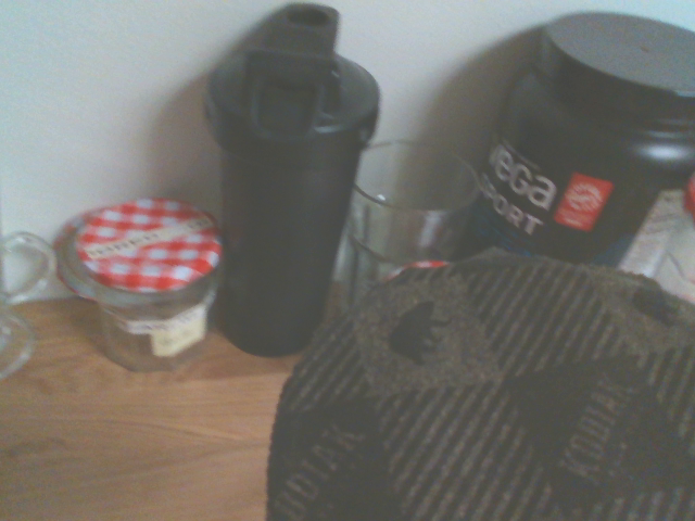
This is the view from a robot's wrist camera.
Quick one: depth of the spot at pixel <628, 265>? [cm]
46.6 centimeters.

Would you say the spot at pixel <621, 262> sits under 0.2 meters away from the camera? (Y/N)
N.

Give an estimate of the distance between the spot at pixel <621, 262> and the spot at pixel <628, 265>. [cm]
0.6 centimeters.

